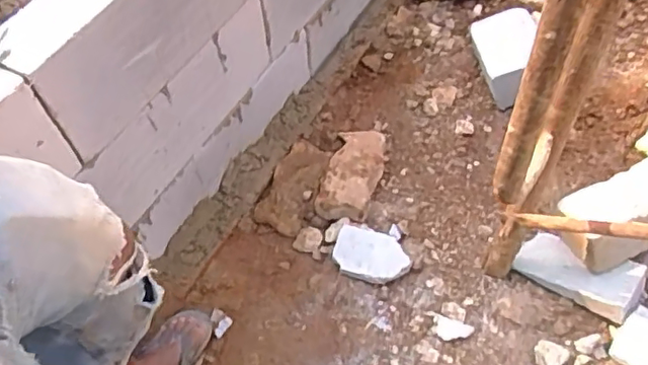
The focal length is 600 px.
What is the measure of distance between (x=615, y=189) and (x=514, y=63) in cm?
37.9

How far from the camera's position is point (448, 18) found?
1.714 meters

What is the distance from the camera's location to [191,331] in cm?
118.0

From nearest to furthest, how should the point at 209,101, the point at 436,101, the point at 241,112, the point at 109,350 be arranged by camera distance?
the point at 109,350 < the point at 209,101 < the point at 241,112 < the point at 436,101

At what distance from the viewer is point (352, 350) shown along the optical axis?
3.671 feet

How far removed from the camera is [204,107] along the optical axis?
3.829ft

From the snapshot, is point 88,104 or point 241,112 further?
point 241,112

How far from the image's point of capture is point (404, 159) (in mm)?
1412

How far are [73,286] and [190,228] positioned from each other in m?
0.641

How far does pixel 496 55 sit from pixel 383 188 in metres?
0.406

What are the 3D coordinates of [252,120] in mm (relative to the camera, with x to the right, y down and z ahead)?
(-163, -142, 1366)

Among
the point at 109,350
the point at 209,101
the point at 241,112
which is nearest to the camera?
the point at 109,350

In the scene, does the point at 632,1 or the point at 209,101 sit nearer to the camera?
the point at 209,101

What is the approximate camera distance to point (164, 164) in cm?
111.8

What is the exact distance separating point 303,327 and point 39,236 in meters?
0.688

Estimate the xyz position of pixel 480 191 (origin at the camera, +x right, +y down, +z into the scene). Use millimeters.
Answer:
(334, 18, 1288)

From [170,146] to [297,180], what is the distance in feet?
1.149

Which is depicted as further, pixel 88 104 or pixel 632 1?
pixel 632 1

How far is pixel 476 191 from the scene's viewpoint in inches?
50.88

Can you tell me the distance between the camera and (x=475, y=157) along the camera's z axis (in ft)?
4.440

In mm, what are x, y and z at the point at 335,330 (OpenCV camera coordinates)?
(22, 282, 1148)

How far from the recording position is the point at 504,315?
1094mm

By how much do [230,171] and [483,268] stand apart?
59.7cm
